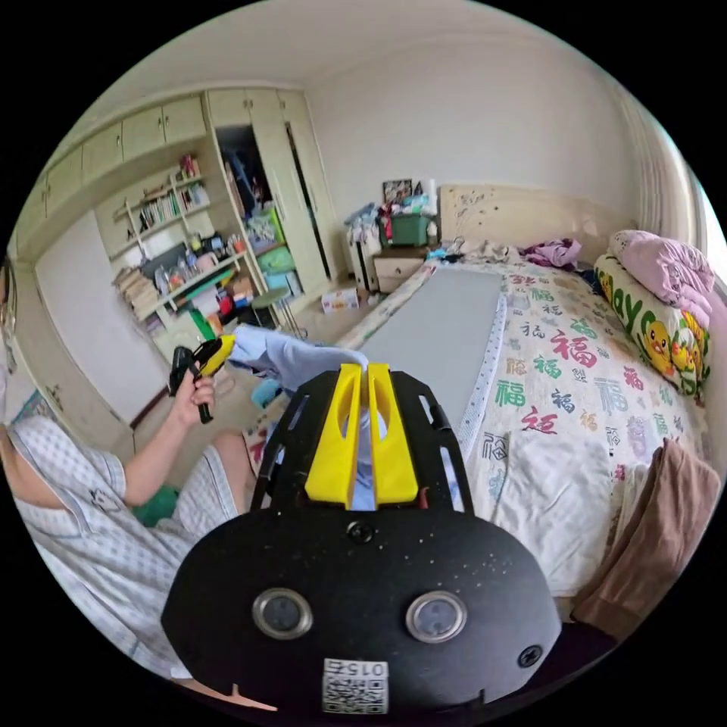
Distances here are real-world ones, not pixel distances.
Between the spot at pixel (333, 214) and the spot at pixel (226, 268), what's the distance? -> 184.9 centimeters
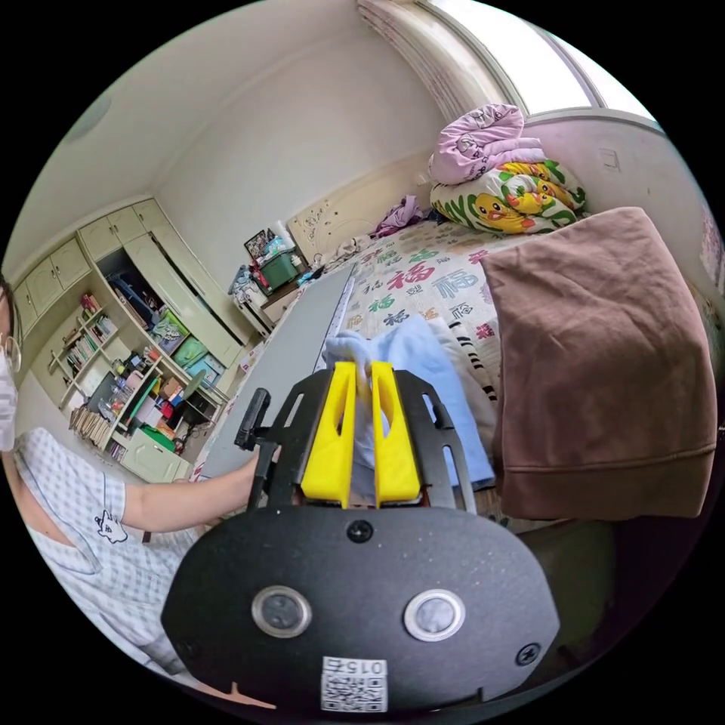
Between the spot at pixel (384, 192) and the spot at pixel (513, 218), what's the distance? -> 190.5 centimeters
